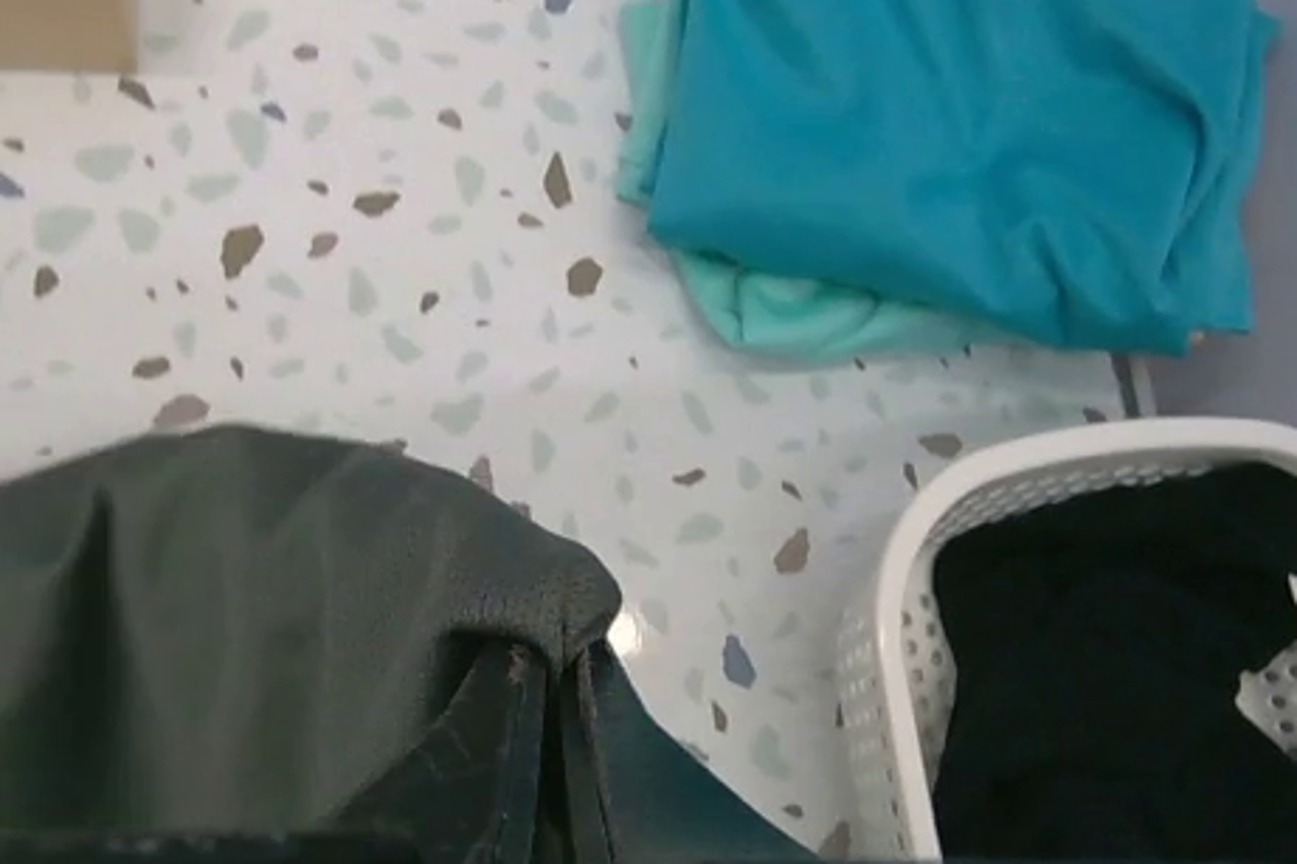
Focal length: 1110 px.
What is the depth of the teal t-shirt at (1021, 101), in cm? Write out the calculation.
True span ≈ 24.7 cm
Opposite edges: (677, 16), (1256, 160)
Span in pixels = √((1256 - 677)² + (160 - 16)²) = 597 px
Distance from the camera = focal length · true span / span in pixels = 1110 · 24.7 / 597 = 45.9 cm
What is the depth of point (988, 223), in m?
0.438
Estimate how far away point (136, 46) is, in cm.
44.5
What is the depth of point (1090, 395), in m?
0.514
